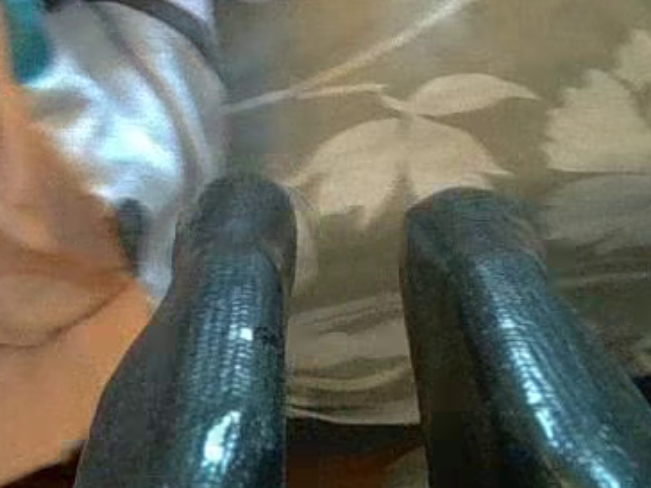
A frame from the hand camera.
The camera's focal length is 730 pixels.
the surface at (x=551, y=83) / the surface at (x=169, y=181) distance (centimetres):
13
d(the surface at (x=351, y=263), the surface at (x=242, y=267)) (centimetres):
20
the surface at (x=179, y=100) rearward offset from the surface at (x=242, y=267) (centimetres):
14
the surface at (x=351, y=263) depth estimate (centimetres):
27
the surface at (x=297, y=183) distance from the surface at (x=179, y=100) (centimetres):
6
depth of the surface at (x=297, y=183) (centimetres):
26
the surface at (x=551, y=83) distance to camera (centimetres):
24
